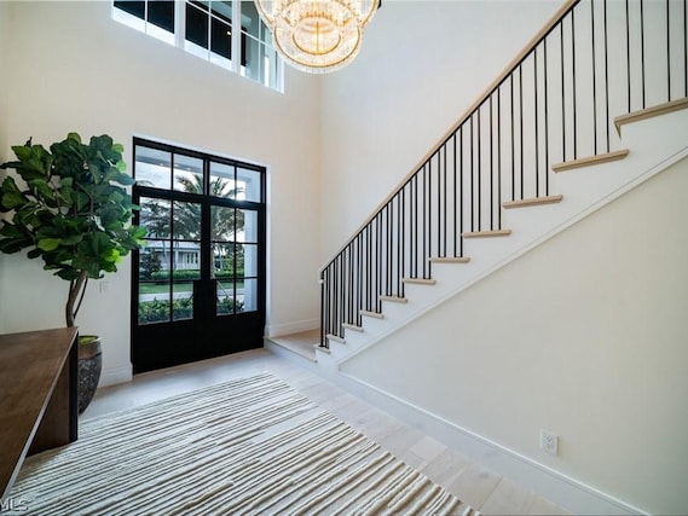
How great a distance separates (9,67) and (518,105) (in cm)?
493

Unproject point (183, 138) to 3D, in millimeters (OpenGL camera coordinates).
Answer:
(-2067, 1528, -3610)

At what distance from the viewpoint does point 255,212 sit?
14.7 feet

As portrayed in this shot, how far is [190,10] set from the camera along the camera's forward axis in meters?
3.90

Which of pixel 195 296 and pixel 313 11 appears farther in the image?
pixel 195 296

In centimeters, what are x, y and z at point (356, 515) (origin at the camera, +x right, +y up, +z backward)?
(6, -142, -161)

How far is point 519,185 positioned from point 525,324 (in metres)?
1.67

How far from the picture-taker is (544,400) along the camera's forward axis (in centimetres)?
183

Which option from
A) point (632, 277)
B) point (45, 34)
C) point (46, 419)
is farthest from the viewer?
point (45, 34)

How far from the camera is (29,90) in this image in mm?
2685

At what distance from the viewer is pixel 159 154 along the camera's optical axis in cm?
356

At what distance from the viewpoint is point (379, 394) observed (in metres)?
2.76

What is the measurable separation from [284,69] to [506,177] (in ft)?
12.6

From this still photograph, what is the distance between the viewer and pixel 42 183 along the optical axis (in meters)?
2.26

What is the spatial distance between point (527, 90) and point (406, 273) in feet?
7.39

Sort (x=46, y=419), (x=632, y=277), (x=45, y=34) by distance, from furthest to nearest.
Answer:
(x=45, y=34) → (x=46, y=419) → (x=632, y=277)

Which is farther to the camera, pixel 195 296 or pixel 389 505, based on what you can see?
pixel 195 296

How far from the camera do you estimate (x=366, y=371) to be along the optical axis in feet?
9.51

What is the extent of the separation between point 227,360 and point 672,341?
13.5 ft

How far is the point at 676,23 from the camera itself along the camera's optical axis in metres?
2.32

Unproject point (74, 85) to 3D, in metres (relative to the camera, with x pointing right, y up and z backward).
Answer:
(-2.86, 1.83, -2.92)

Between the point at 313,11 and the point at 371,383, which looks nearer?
the point at 313,11

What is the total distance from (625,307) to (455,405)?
124cm
